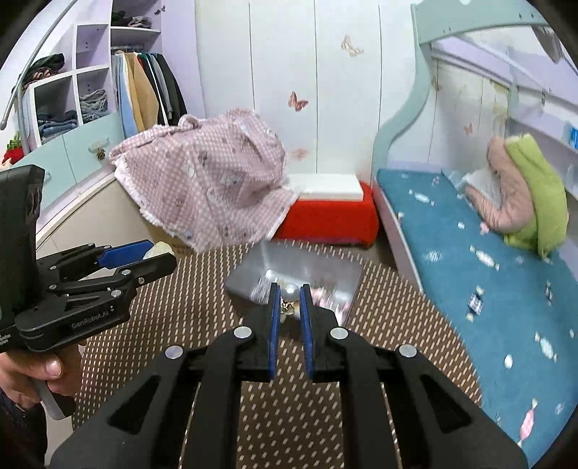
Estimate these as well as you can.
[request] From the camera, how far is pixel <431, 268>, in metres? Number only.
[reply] 0.675
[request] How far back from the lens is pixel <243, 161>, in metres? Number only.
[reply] 0.972
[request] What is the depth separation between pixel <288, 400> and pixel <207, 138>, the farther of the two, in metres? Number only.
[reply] 0.596
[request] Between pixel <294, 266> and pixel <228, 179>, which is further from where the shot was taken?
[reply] pixel <228, 179>
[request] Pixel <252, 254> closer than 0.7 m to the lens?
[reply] Yes
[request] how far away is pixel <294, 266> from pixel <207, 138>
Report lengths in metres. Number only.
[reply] 0.720
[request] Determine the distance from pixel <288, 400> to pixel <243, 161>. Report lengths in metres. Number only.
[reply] 0.960
